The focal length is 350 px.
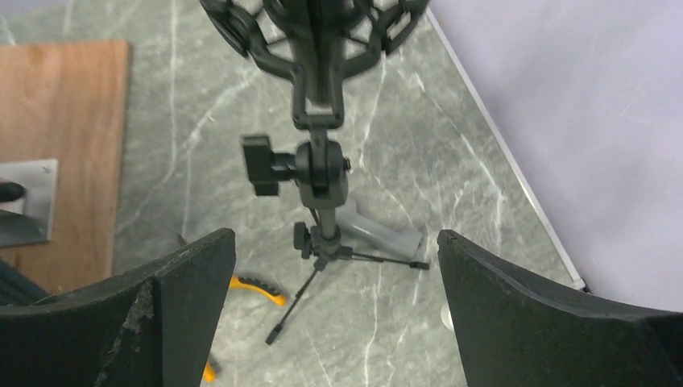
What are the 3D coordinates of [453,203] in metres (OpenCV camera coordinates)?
(0.133, 0.015, 0.439)

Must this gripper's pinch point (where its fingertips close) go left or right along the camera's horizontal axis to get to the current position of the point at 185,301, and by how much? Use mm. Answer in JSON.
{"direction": "left", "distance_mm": 43}

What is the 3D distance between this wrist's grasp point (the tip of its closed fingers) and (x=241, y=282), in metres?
0.275

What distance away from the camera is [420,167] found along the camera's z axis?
17.73 inches

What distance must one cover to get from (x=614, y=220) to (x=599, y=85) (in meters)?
0.150

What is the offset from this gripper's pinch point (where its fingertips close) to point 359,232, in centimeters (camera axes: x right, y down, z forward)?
(2.0, 3.0, 26.8)

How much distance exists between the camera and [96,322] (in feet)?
0.223

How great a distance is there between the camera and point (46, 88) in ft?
1.459

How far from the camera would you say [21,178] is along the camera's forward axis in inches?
16.06

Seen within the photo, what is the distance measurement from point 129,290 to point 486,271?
0.294ft

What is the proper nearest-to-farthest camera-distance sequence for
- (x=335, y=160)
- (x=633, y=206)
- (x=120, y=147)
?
1. (x=335, y=160)
2. (x=633, y=206)
3. (x=120, y=147)

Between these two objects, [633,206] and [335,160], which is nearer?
[335,160]

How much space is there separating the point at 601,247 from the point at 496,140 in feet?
0.582

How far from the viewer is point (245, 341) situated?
38.4 centimetres

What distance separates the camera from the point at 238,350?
381 mm

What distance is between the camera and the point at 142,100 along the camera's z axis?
46.0 cm

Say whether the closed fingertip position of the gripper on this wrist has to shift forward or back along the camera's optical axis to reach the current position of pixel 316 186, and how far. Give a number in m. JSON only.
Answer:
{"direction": "back", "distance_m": 0.022}

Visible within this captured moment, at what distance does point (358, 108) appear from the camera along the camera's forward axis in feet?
1.542

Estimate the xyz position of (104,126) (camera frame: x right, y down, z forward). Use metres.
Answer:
(-0.306, -0.083, 0.435)

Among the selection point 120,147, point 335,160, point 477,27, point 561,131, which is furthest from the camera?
point 477,27

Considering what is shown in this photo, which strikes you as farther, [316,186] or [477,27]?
[477,27]

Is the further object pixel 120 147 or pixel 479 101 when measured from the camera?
pixel 479 101

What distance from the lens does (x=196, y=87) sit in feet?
1.536

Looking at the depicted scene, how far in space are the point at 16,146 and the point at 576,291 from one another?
1.887 feet

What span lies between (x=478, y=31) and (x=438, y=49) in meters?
0.056

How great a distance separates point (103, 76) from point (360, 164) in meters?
0.357

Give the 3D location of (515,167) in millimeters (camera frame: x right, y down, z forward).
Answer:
(220, -32, 457)
